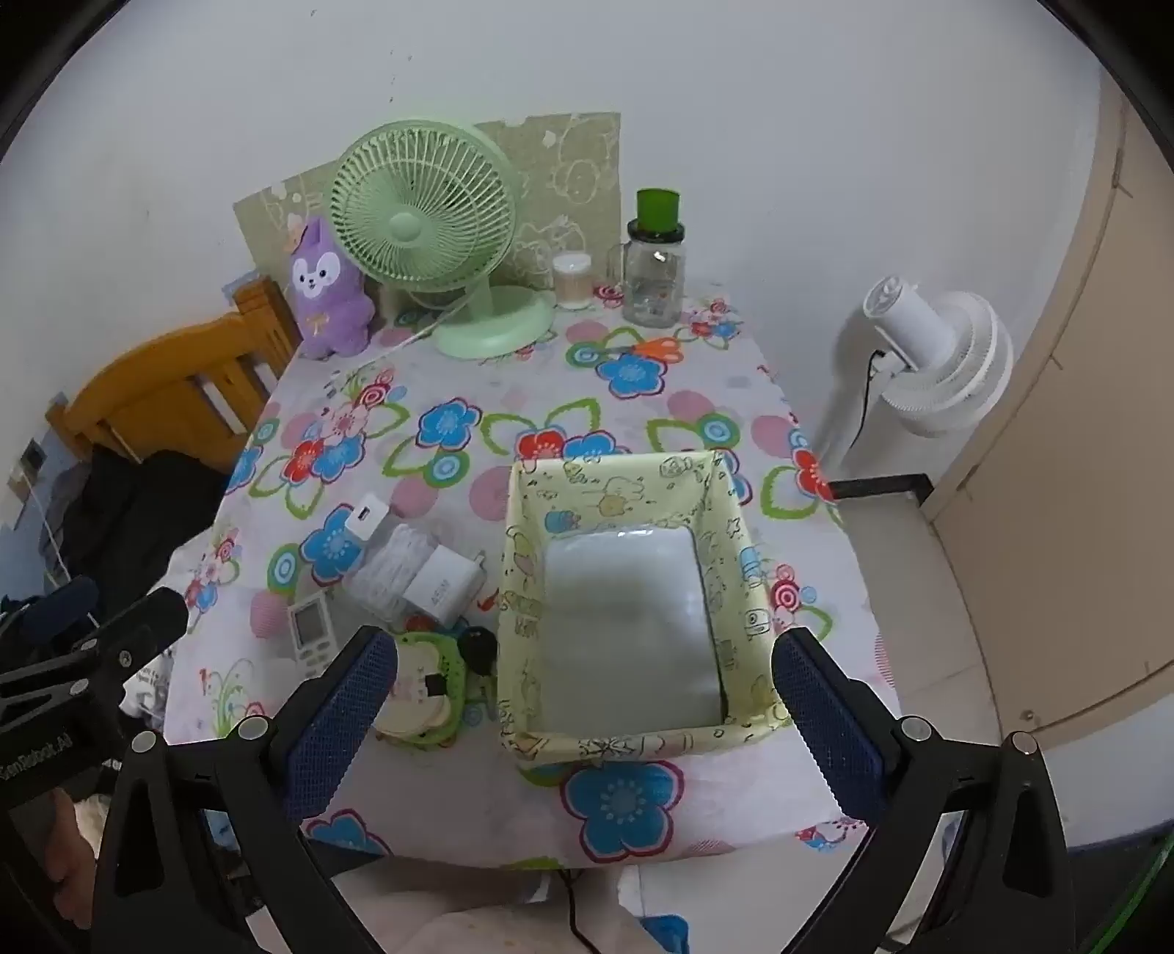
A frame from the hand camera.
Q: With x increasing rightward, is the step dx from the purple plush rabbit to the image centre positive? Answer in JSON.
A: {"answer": "yes"}
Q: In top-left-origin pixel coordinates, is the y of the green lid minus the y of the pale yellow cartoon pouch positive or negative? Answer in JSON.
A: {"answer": "negative"}
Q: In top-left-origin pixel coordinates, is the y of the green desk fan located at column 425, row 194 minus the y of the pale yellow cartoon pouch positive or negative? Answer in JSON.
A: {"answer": "negative"}
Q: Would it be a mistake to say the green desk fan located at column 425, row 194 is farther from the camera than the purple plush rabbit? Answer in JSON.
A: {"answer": "yes"}
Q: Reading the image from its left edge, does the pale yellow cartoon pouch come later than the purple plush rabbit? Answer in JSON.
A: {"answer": "yes"}
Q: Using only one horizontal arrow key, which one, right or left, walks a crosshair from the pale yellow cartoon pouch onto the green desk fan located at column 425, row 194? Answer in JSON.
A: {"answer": "left"}
